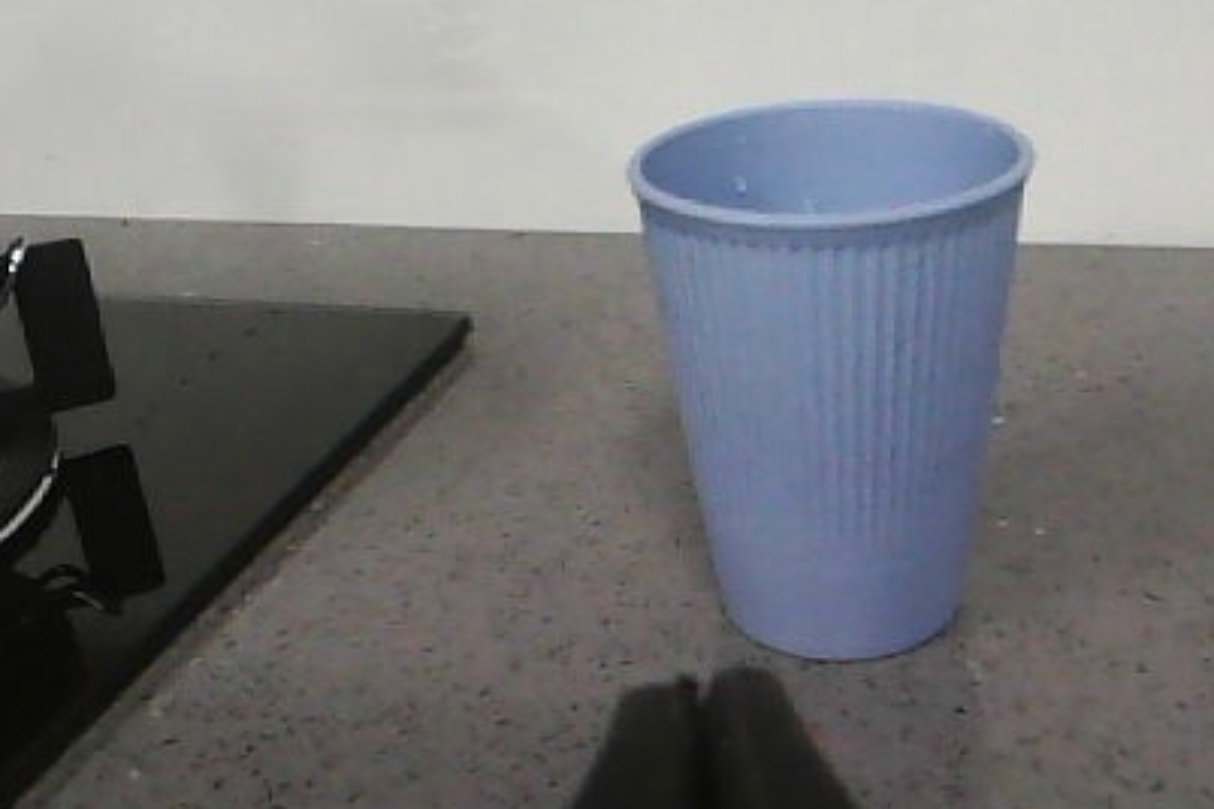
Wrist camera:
How long is the cup at pixel (835, 381), measured along its longest visible side? In meters, please. Format: JSON
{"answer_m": 0.123}
camera to the cup at pixel (835, 381) distance pls
In meters, please. Format: JSON
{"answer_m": 0.275}
How wide is the cup at pixel (835, 381) where the fingers would close on it? In meters, please. Format: JSON
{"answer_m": 0.064}
